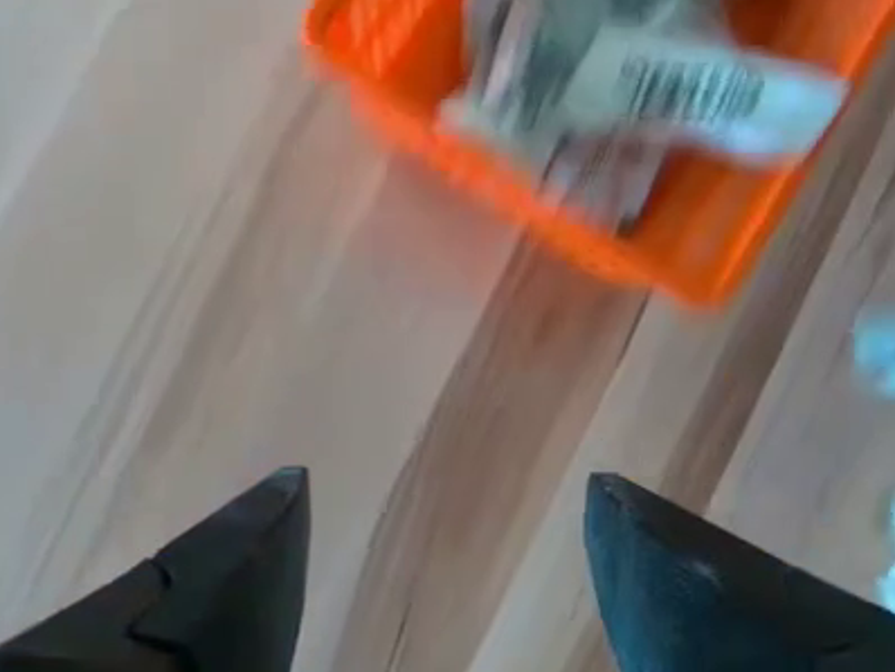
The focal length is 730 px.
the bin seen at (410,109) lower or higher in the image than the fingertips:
Higher.
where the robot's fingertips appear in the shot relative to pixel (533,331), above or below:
Below.
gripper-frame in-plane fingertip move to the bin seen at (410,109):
Left 0.6 cm, then up 5.8 cm.
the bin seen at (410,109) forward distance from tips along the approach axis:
8.0 cm.
